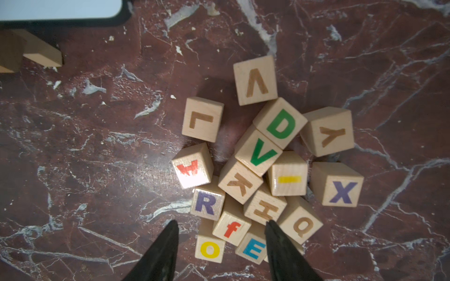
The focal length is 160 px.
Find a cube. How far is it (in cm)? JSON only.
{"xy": [336, 183], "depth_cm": 13.7}
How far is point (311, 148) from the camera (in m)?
0.137
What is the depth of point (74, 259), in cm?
22.6
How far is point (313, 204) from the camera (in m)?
0.176
